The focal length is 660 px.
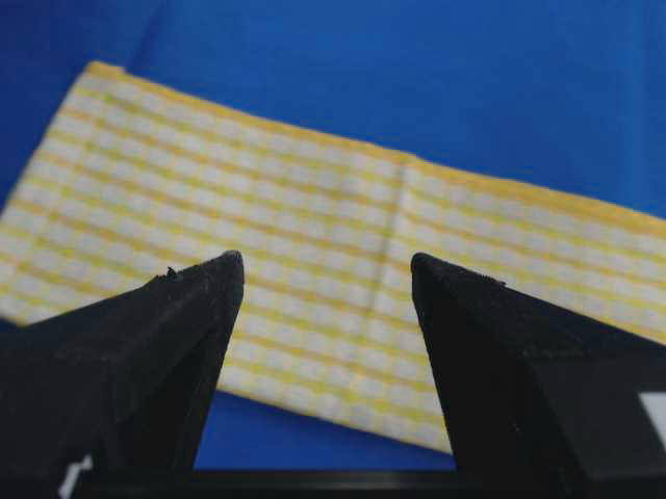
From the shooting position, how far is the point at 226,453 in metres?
0.271

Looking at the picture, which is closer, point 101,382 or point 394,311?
point 101,382

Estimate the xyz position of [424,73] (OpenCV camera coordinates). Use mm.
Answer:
(56, -95, 363)

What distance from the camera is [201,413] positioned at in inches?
5.28

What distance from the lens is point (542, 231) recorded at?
32.4 centimetres

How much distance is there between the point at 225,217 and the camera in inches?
12.21

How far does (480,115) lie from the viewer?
1.160ft

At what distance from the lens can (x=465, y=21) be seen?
0.382 metres

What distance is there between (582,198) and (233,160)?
176 millimetres

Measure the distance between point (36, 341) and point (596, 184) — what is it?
0.308 metres

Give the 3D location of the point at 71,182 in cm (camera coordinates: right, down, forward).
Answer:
(-11.5, -2.9, 30.5)

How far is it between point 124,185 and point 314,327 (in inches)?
4.38

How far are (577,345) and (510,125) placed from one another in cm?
27.5

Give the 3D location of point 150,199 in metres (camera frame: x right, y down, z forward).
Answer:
(-0.080, -0.022, 0.308)

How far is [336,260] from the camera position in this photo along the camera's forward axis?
0.305 m

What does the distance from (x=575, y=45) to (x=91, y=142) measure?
0.273 m

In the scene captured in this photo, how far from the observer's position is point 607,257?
32.2 cm

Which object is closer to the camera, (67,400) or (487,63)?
(67,400)

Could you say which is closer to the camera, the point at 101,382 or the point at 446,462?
the point at 101,382

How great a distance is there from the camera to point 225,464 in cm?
26.9

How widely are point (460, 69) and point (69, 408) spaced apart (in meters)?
0.321
